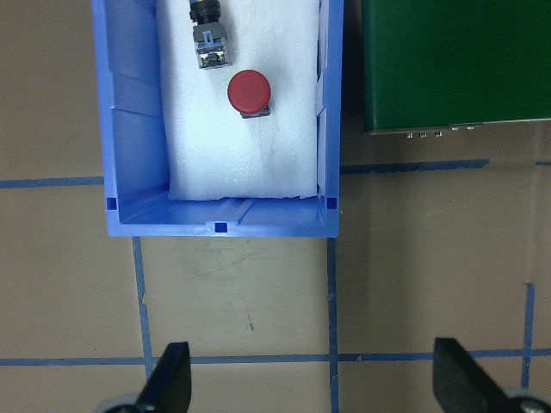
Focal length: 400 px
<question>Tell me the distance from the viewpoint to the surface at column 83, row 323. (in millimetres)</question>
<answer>514 millimetres.</answer>
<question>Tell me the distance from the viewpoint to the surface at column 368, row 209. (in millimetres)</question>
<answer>475 millimetres.</answer>
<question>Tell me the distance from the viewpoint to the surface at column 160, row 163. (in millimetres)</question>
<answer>437 millimetres.</answer>
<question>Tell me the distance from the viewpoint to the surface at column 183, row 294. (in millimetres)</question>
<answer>502 millimetres.</answer>
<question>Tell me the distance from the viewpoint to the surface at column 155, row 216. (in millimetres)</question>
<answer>380 millimetres.</answer>
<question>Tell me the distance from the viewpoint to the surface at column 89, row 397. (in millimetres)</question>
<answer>530 millimetres.</answer>
